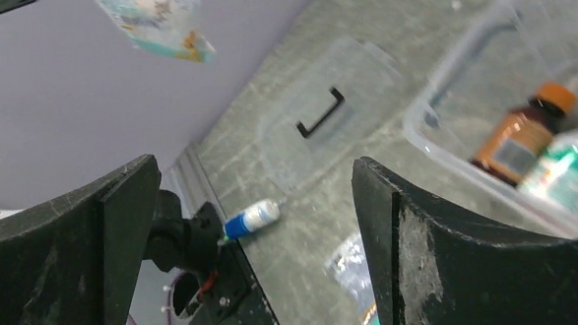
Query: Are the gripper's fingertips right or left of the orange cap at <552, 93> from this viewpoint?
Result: left
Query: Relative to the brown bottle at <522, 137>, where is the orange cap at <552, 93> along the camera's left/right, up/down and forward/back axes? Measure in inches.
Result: 1.2 right, then 1.4 up, then 0.3 forward
